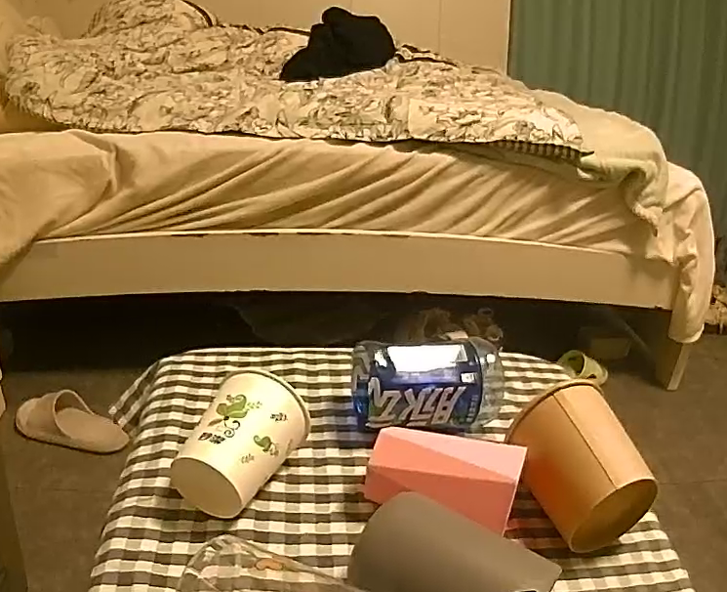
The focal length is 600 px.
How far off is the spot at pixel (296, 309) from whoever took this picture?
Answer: ~1.62 m
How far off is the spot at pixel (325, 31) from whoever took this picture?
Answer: ~1.85 m
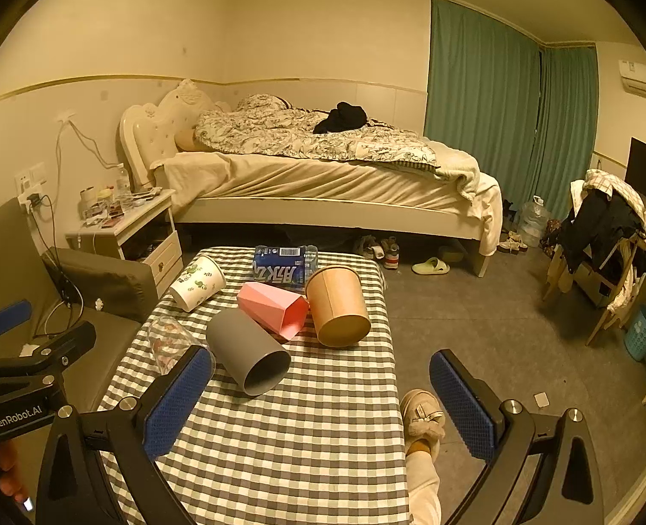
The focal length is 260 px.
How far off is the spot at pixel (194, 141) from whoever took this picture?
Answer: ~1.39 m
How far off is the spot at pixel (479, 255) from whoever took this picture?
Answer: ~1.43 m
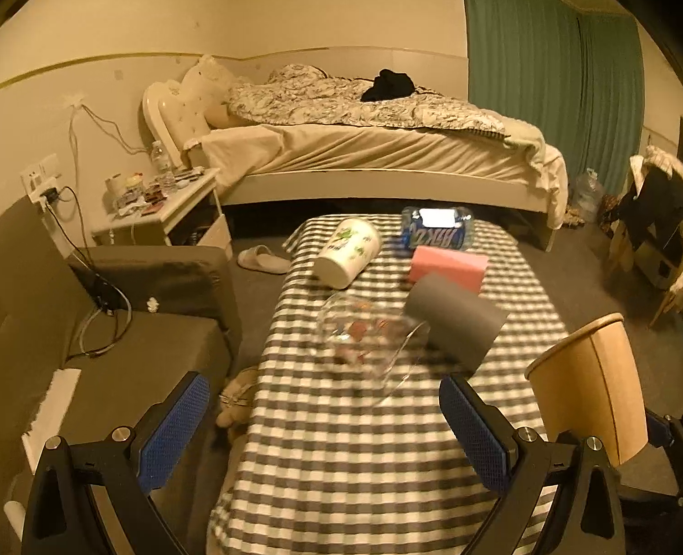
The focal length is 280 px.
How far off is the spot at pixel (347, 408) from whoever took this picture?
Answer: ~0.24 m
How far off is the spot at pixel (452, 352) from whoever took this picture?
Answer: ~0.26 m
